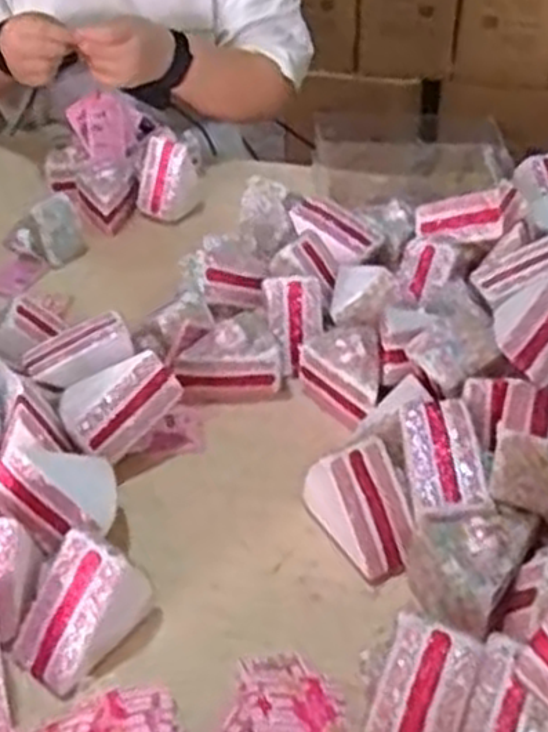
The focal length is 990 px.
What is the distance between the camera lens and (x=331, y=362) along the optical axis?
854 millimetres

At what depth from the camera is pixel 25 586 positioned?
26.76 inches

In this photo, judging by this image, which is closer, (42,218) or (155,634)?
(155,634)

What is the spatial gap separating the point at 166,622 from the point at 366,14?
2.407 meters

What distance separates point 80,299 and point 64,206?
0.429 feet

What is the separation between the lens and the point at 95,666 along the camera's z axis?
671 mm

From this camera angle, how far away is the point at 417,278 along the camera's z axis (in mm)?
1005

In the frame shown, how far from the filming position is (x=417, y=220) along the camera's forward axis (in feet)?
3.494

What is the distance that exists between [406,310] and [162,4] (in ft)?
2.102

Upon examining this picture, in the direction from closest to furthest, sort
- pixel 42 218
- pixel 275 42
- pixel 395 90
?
pixel 42 218 < pixel 275 42 < pixel 395 90

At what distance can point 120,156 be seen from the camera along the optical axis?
1.179 m

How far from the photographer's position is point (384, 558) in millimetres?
743

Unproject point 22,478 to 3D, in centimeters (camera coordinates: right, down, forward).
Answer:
(-18.1, 8.0, 71.5)

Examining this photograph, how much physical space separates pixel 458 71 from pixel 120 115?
178.1cm

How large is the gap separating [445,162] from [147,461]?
72.1 cm

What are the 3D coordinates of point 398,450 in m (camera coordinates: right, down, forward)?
(0.095, 0.064, 0.789)

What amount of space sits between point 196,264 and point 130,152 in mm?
315

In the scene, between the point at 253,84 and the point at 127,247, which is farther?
the point at 253,84

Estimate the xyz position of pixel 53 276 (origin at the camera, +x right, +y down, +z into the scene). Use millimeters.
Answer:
(-242, -97, 1066)

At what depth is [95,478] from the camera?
0.741m

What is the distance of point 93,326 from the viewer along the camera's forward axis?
87.1cm

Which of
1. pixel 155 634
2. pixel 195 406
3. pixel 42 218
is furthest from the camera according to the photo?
pixel 42 218
